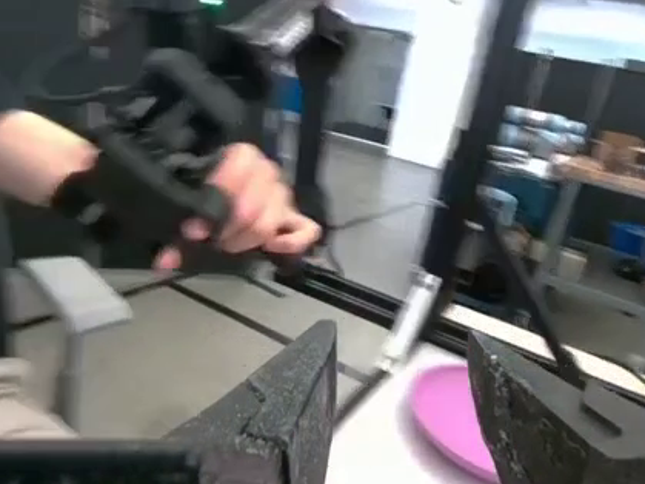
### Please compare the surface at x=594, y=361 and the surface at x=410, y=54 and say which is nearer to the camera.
Going with the surface at x=594, y=361.

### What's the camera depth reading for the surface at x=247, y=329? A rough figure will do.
That's 7 feet.

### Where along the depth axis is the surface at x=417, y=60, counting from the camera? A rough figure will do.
Depth: 16 feet.

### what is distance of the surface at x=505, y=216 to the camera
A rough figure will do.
8 feet.

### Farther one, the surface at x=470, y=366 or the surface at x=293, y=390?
Probably the surface at x=470, y=366.

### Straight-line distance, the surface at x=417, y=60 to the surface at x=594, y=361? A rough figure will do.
Around 15 feet, point to point.

